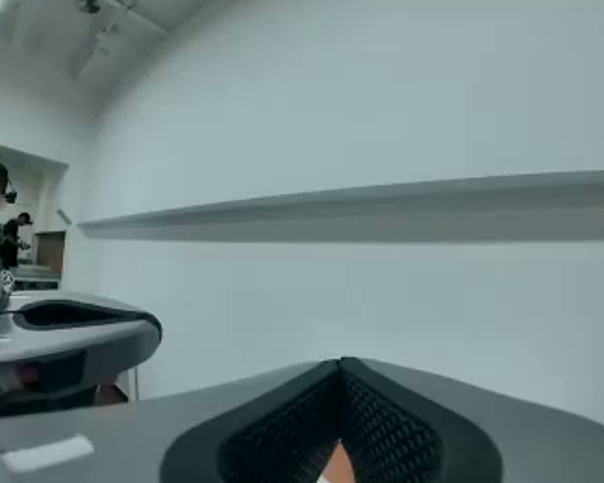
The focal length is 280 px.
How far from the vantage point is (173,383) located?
1.629m

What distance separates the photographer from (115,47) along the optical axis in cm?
223.5

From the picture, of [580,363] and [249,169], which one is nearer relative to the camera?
[580,363]

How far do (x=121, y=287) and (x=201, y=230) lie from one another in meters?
1.216

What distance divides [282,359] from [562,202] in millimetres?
1153

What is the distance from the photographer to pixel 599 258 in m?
0.512

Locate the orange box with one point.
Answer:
(332, 467)

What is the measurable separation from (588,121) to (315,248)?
3.159ft

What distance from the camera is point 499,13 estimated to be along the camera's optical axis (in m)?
0.562

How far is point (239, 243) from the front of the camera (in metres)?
1.345

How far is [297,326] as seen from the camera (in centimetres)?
109.9

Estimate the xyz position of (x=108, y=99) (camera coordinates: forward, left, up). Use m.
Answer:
(2.892, 2.404, 1.667)

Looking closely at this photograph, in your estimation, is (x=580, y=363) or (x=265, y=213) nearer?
(x=580, y=363)

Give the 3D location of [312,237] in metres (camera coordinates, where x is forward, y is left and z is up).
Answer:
(1.098, -0.039, 0.014)

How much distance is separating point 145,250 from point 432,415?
2228 mm

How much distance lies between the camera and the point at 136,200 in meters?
1.747

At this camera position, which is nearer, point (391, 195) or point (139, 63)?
point (391, 195)

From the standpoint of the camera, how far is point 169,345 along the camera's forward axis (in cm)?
166.1
